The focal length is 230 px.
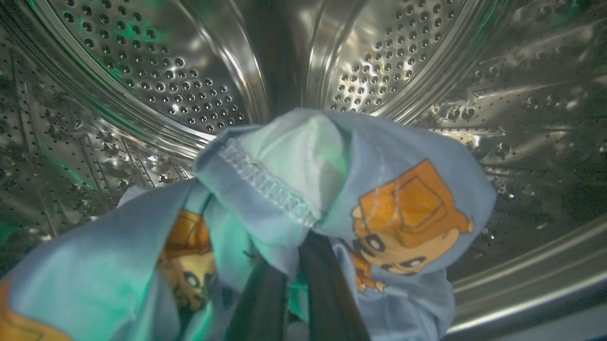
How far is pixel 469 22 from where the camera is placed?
0.791 ft

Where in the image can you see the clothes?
[332, 189]

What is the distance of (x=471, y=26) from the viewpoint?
0.24 meters

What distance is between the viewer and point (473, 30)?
0.24 metres

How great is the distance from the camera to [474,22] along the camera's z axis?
0.24 metres

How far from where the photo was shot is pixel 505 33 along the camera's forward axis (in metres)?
0.22
